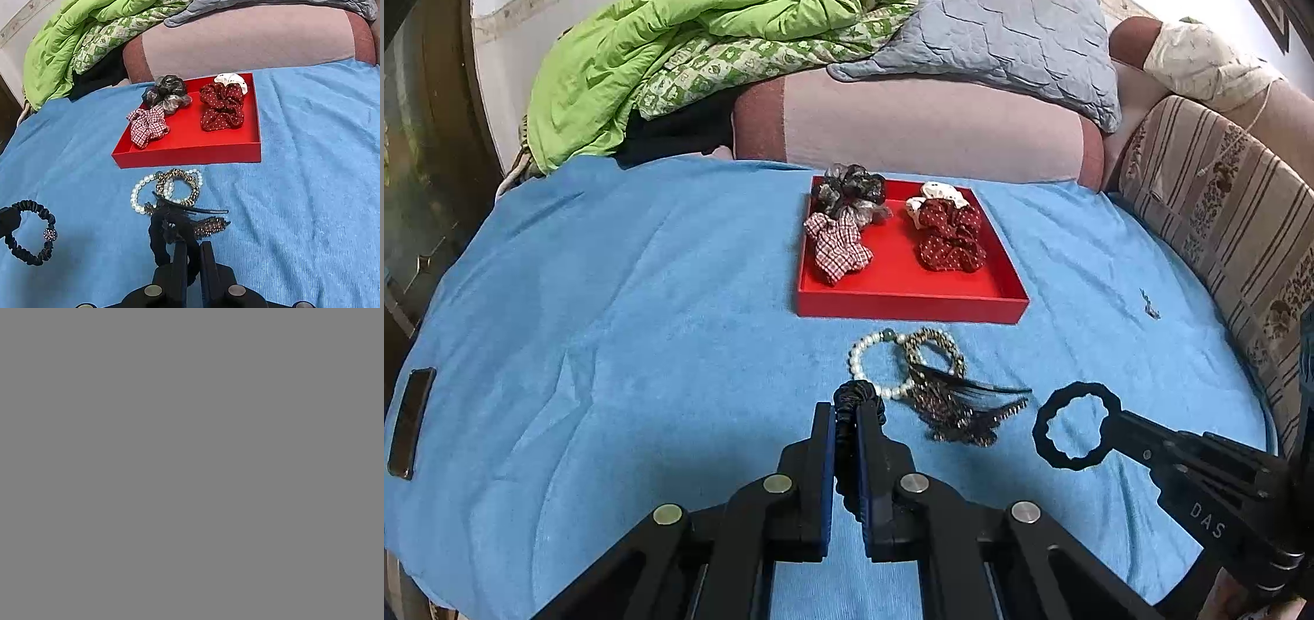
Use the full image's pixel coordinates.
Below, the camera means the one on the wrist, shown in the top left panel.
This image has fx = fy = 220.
Operator: What's the spatial distance between the spot at pixel [329, 247] and the sparkly bead at [50, 234], in centimeters? No need to be exact. Digits only.
Robot: 28
Operator: At what distance from the camera does the sparkly bead at [50, 234] appear, in centimeters? No need to be exact. Digits only.
Robot: 16
Operator: What's the distance between the spot at pixel [114, 163] and the spot at pixel [38, 45], in centimeters? No need to be exact. Digits only.
Robot: 71
Operator: Not the pixel distance, the real one: how far is the spot at pixel [199, 136] from the spot at pixel [264, 245], in centimeters? No need to be exact. Digits only.
Robot: 22
Operator: How far away from the viewer does the spot at pixel [329, 247] sit, in centimeters? No need to be exact. Digits only.
Robot: 18
Operator: i need the depth for the spot at pixel [264, 245]
In centimeters, please. No need to be exact. Digits only.
Robot: 21
Operator: Find the depth of the spot at pixel [38, 45]. In centimeters, please. No need to be exact. Digits only.
Robot: 64
Operator: Find the distance between the spot at pixel [199, 136] and the camera. In centimeters, please. No need to be exact. Digits only.
Robot: 37
